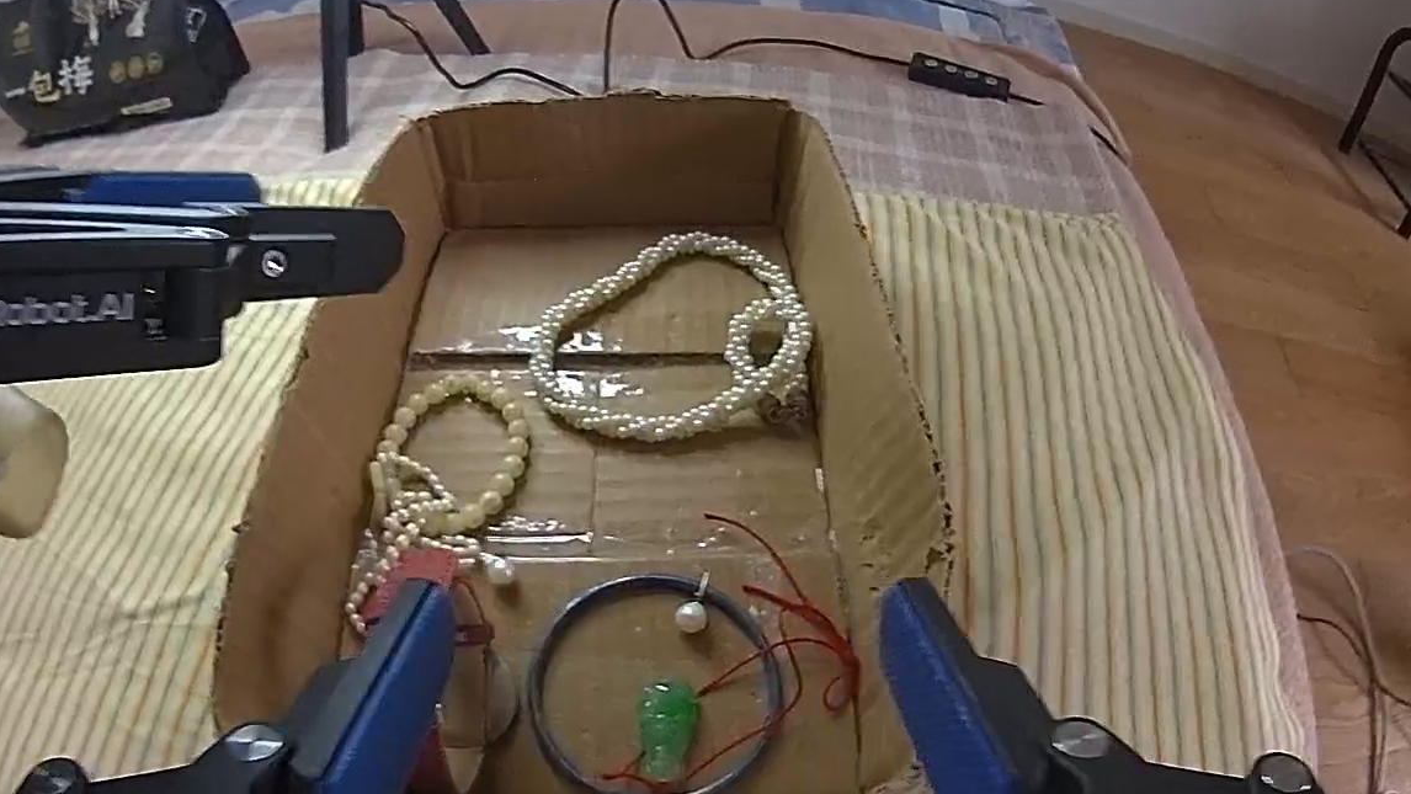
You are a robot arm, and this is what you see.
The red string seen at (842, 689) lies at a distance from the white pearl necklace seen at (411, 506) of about 14.2 cm.
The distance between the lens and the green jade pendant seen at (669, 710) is 19.6 cm.
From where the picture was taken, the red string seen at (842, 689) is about 20.1 cm away.
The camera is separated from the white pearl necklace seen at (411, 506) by 22.8 cm.
